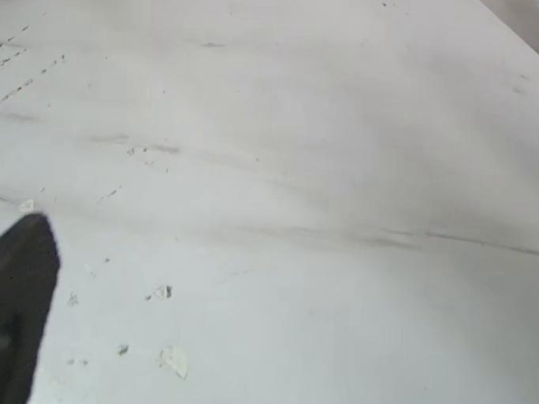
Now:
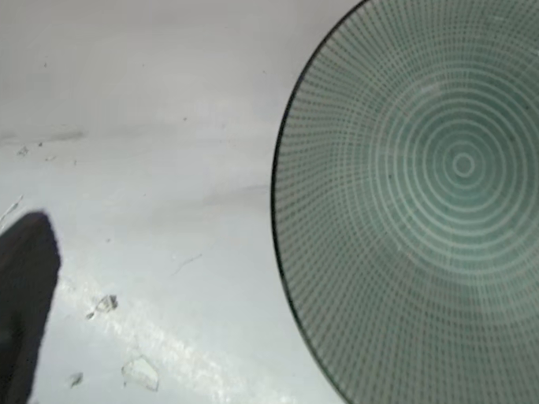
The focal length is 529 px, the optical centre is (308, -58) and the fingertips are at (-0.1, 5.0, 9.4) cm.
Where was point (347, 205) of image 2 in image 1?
[376, 261]
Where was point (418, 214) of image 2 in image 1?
[438, 280]
